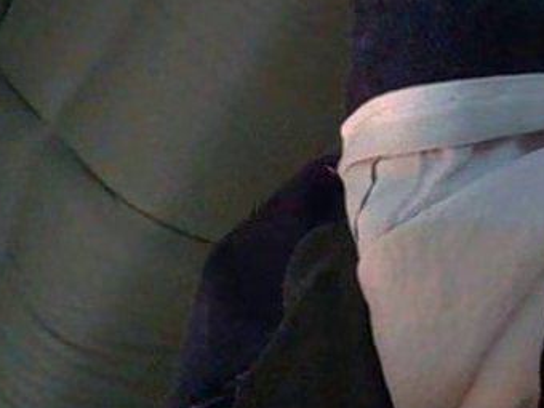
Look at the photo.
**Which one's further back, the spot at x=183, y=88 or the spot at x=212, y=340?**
The spot at x=183, y=88

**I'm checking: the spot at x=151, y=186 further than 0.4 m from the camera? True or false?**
True

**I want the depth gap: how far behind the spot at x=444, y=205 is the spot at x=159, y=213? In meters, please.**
0.576 m

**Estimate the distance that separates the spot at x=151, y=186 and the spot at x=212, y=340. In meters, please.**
0.522 m

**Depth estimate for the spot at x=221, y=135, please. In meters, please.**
0.626 m

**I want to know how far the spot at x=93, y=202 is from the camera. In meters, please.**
0.651 m

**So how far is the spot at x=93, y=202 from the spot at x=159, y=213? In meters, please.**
0.066 m

